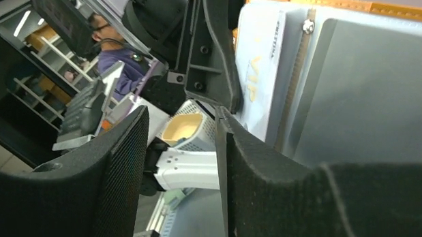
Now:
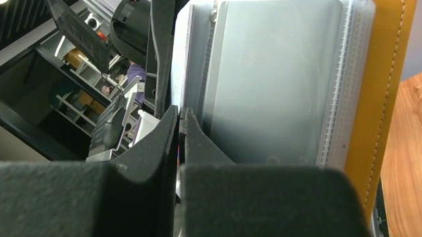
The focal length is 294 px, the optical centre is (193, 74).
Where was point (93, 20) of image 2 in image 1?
[74, 0]
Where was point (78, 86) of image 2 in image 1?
[39, 70]
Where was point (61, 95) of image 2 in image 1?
[19, 78]
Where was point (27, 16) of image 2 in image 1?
out of view
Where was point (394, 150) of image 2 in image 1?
hidden
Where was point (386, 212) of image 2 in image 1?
hidden
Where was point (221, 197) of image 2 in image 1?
on the gripper
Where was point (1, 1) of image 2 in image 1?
out of view
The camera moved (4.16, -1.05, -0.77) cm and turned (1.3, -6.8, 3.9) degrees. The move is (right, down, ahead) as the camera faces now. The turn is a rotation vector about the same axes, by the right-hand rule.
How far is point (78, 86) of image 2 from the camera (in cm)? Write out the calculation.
In image 1: (39, 70)
Lens distortion: small
With the camera's turn undone = (39, 70) rotated by (-1.3, 6.8, -3.9) degrees = (81, 86)
Parallax in x = 81 − 78 = 3 px, too small to triangulate
Estimated depth ≈ 449.8 cm
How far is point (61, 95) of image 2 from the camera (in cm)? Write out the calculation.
In image 1: (19, 78)
Lens distortion: small
With the camera's turn undone = (19, 78) rotated by (-1.3, 6.8, -3.9) degrees = (64, 94)
Parallax in x = 64 − 61 = 3 px, too small to triangulate
Estimated depth ≈ 447.7 cm
